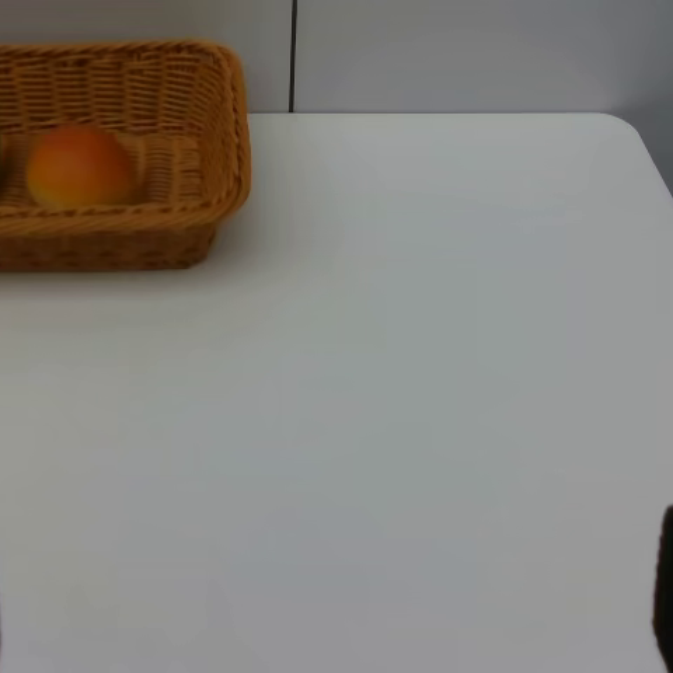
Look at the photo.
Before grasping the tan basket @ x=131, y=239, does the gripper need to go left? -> Yep
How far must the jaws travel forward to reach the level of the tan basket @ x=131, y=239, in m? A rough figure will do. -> 0.39 m
